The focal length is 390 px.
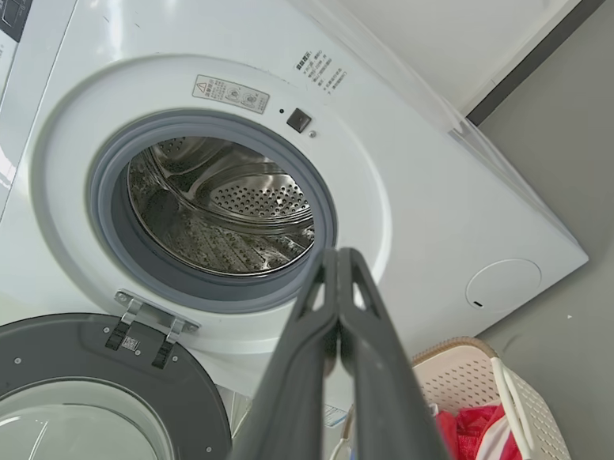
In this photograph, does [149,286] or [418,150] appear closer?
[418,150]

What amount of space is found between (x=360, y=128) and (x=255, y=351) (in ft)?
1.44

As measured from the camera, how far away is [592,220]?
609 mm

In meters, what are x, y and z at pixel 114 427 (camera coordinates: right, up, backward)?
(-0.274, -0.281, -0.562)

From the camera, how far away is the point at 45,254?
582mm

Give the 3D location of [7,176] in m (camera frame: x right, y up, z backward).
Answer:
(-0.380, 0.068, -0.514)

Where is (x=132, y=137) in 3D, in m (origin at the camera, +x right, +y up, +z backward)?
(-0.209, 0.110, -0.484)

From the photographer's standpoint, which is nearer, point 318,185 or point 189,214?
point 318,185

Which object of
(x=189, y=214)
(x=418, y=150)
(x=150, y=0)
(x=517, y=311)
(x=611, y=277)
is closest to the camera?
(x=150, y=0)

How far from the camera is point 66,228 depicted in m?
0.58

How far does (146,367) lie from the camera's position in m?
0.62

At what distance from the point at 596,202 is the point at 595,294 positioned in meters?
0.17

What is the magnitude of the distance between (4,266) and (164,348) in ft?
0.86

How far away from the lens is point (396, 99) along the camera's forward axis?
42.2 cm

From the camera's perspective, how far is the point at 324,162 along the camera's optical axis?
492mm

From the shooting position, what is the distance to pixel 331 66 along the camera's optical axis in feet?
1.33

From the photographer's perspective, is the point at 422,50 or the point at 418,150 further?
the point at 422,50

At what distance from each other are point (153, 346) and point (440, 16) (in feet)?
3.00

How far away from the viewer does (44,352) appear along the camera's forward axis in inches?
22.08

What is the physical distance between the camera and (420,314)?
61.6 centimetres

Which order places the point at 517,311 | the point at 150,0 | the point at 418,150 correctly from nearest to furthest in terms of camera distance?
the point at 150,0
the point at 418,150
the point at 517,311

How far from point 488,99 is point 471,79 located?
2.86 inches

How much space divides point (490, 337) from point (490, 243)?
0.712ft
